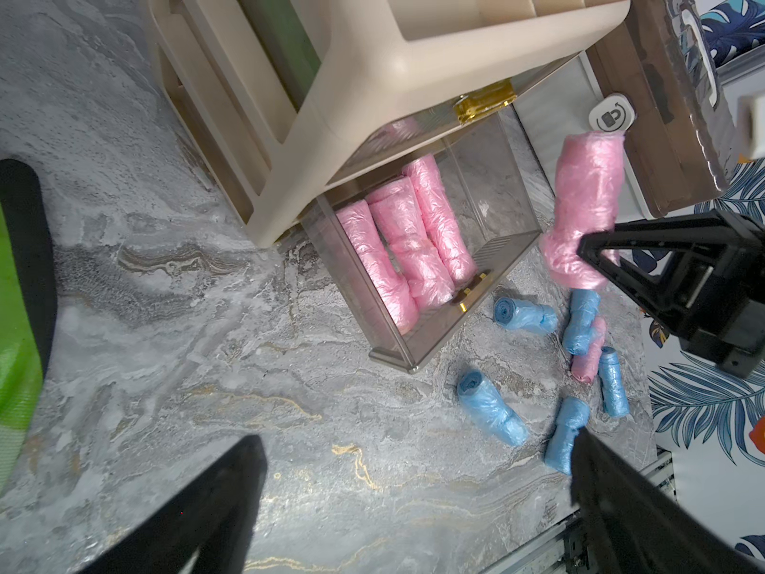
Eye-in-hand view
The arm sets a ruler down so it separates the blue roll at <493, 415> from the pink roll at <356, 220>. Which side of the ruler is the pink roll at <356, 220> on in the image, right or left?
left

So that the arms' paths don't cross, which object should the right-hand arm in the image handle, the pink roll at <356, 220> or the blue roll at <493, 415>?
the blue roll

If a ripple spread out evenly in all directions from the camera, which object would it pass second, the pink roll at <356, 220> or the blue roll at <493, 415>?
the blue roll

If the pink roll at <356, 220> were put where the blue roll at <493, 415> is and the blue roll at <493, 415> where the pink roll at <356, 220> is, would the blue roll at <493, 415> be moving toward the camera?
yes

Sliding a ruler held flat across the picture from its top edge downward, which of the blue roll at <493, 415> or the pink roll at <356, 220> does the ruler reach first?
the pink roll

